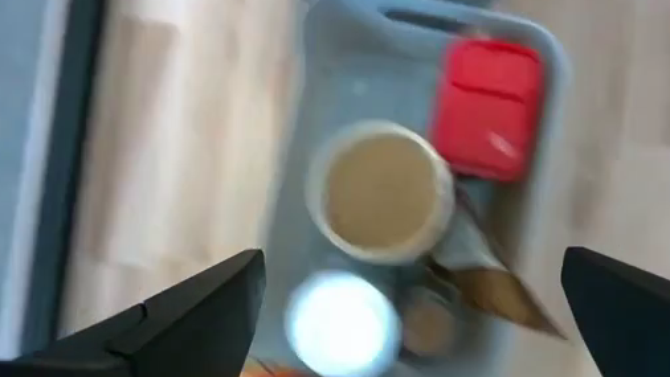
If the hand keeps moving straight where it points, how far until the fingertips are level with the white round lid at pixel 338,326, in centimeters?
5.2
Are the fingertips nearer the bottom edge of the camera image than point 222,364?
no
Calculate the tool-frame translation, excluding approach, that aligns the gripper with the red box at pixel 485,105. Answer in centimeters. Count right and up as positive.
(4.2, 2.4)
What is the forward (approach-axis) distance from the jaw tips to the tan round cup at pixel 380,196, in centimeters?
7.1
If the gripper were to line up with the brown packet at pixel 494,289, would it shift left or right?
right
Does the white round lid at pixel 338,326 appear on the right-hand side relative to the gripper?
no
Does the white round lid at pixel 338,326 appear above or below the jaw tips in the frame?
below
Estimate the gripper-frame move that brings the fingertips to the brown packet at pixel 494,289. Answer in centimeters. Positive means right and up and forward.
(4.5, -5.7, 7.7)
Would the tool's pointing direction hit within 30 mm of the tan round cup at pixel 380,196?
yes
